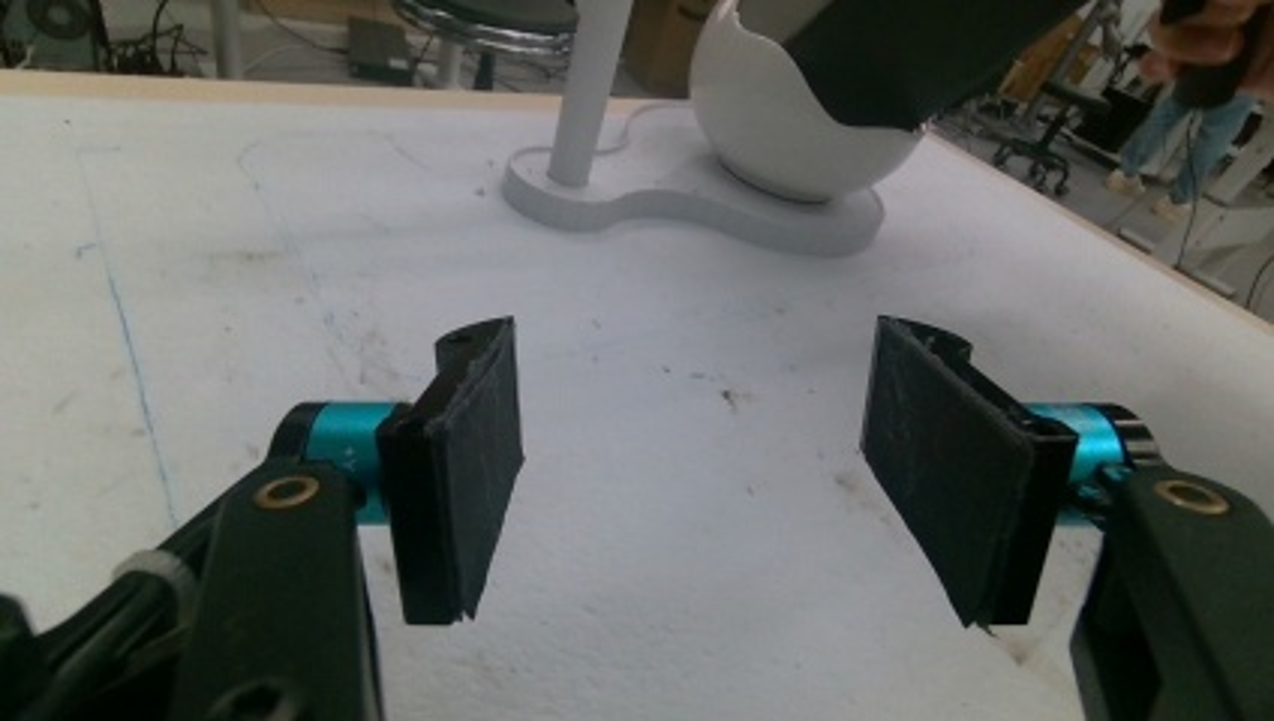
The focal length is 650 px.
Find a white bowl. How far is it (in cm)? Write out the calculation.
Pixel: (812, 157)
Edges: (695, 57), (872, 186)
Apparent span = √((872 − 695)² + (186 − 57)²) = 219 px
Actual span ≈ 11.9 cm
Distance from the camera = focal length × actual span ÷ apparent span = 650 × 11.9 ÷ 219 = 35.3 cm
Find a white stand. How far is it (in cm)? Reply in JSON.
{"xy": [662, 178], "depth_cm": 34.6}
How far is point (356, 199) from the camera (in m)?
0.28
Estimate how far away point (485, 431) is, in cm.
8.8
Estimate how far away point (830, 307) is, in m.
0.32
